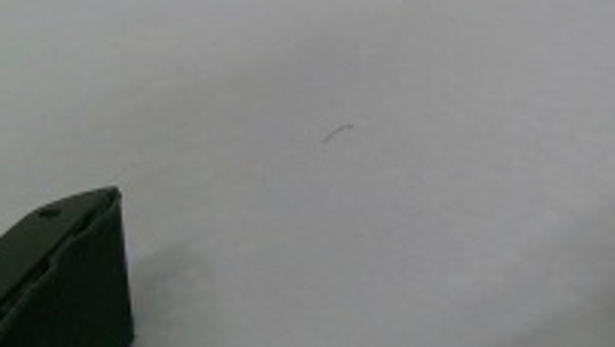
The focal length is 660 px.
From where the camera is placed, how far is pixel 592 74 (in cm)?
12.6

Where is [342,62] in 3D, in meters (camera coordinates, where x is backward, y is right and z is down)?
(-0.130, 0.007, -0.022)

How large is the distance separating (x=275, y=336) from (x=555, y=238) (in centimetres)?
5.0

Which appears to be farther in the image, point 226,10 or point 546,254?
point 226,10

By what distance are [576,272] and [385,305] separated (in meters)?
0.033

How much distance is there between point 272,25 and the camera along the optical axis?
5.30 inches

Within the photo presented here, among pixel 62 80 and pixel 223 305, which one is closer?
pixel 223 305

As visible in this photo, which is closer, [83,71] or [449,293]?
[449,293]

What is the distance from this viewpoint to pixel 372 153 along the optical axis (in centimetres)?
12.0

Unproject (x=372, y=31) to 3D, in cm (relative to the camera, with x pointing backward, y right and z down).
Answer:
(-13.3, 1.3, -2.8)

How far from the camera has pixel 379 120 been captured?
0.123m

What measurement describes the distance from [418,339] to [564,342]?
0.077 ft

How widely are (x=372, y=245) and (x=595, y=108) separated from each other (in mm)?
51

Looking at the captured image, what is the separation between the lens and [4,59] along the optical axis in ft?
0.441

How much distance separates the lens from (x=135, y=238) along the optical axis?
11.6 centimetres

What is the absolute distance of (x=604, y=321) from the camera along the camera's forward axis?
104 millimetres

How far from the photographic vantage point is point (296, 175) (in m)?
0.119

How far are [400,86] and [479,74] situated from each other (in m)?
0.016

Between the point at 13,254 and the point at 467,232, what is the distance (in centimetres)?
7.1

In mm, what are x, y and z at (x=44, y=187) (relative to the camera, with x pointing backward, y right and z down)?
(-121, -47, 3)

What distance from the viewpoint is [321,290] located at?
109 millimetres
